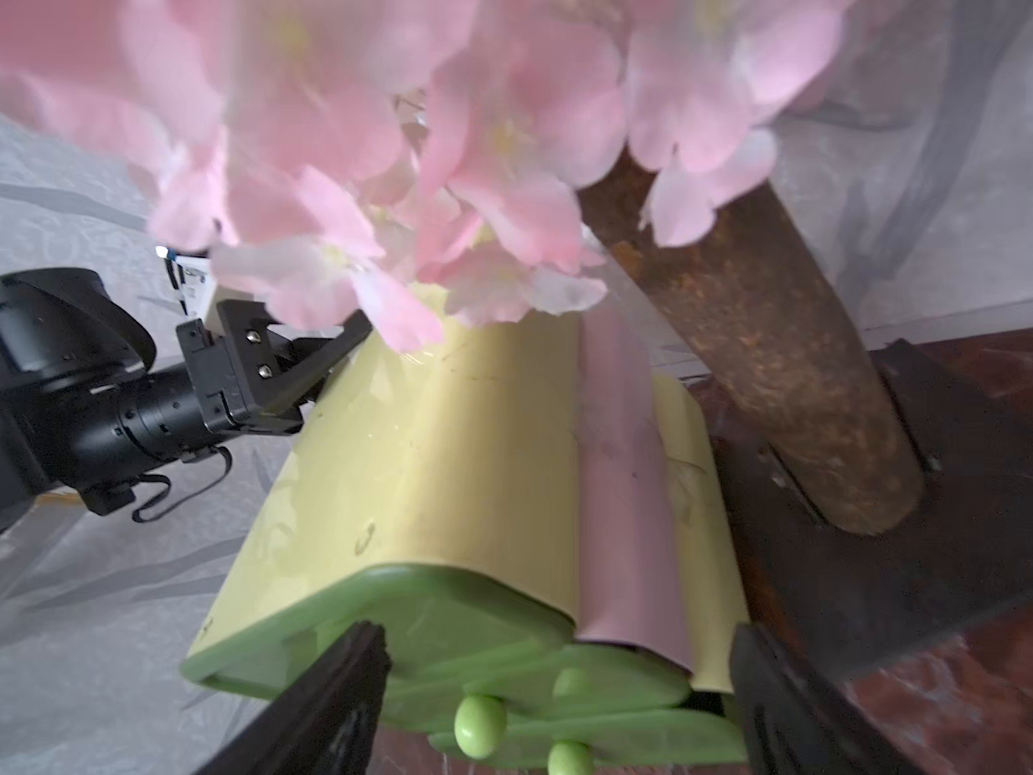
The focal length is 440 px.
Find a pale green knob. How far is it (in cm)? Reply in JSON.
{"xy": [482, 712], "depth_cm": 19.6}
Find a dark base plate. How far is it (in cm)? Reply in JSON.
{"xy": [1020, 520], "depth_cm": 19.4}
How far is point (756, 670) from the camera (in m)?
0.084
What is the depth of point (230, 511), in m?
0.585
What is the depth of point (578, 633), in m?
0.143
